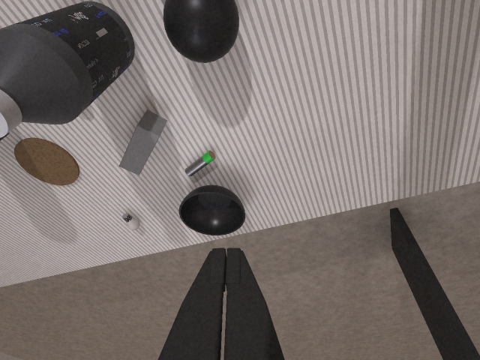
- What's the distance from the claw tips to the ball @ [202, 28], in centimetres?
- 18 cm
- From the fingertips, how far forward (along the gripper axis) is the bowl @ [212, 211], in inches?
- 9 in
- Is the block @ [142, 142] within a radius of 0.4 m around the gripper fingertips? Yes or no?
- yes
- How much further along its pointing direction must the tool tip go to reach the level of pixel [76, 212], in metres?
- 0.23 m
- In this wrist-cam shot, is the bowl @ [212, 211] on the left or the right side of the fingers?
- left
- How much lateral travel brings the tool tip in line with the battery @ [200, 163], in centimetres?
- left 5 cm
